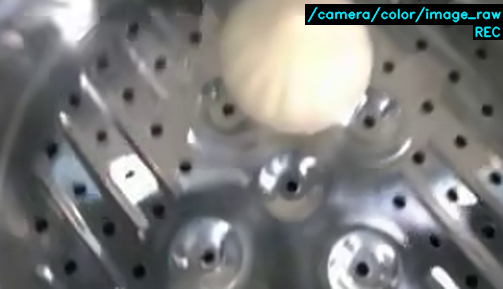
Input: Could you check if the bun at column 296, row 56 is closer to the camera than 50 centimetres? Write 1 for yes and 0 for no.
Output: 1
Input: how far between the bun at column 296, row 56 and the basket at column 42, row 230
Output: Around 14.7 centimetres
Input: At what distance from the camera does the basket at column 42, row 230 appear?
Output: Around 26.3 centimetres
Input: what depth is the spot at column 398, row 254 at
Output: Around 24.3 centimetres
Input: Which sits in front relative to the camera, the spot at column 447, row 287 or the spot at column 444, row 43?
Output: The spot at column 447, row 287
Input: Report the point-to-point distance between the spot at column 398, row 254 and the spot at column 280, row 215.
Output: Around 6.0 centimetres
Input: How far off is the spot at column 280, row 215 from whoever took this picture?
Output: Around 25.4 centimetres
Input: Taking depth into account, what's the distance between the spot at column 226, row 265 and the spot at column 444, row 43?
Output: Around 16.4 centimetres
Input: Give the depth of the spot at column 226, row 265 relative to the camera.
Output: Around 25.0 centimetres
